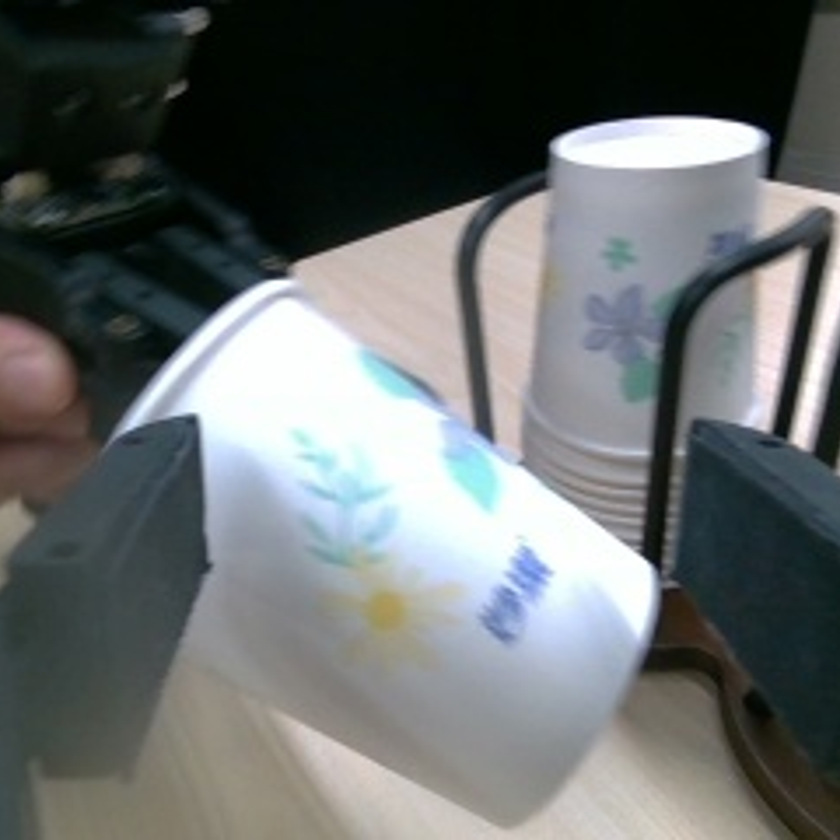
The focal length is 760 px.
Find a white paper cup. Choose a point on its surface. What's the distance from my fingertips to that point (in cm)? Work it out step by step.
Where the fingertips would meet: pixel (433, 463), depth ≈ 11.2 cm
White paper cup: pixel (428, 610), depth ≈ 11.3 cm
Forward = object depth - fingertip depth = 11.3 - 11.2 = 0.1 cm
Right of the fingertips ≈ -0.1 cm
Down from the fingertips ≈ 2.2 cm
Total distance = √(forward² + right² + down²) = √(0.1² + (-0.1)² + 2.2²) = 2.2 cm
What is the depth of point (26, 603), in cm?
6.4
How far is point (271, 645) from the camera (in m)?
0.12
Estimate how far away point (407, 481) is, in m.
0.12
